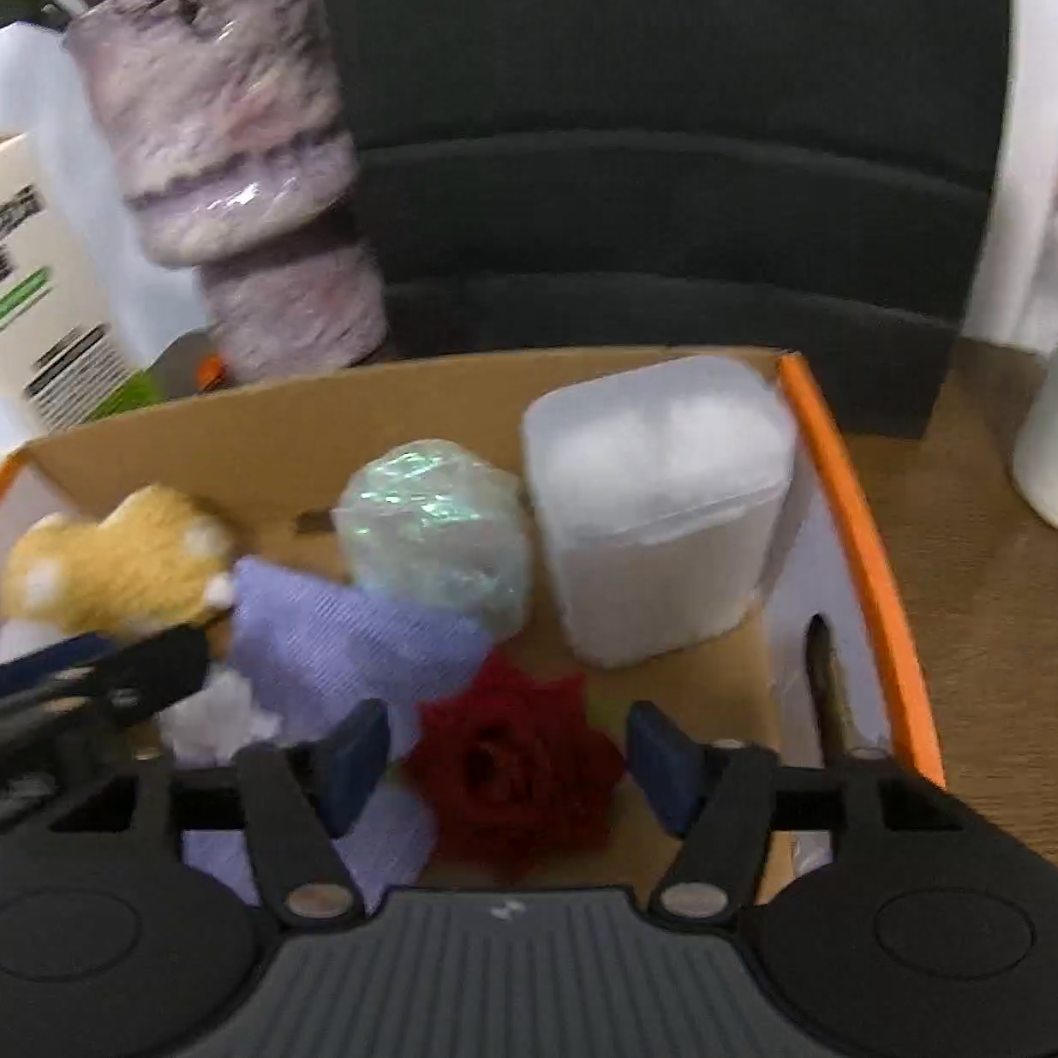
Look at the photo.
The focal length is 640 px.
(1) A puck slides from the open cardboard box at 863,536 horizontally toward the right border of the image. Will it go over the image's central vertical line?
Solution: no
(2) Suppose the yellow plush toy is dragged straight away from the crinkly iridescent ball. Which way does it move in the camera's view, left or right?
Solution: left
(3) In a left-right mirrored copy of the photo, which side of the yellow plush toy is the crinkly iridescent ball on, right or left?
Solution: left
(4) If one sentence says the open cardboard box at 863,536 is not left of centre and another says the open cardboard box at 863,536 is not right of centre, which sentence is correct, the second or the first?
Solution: the first
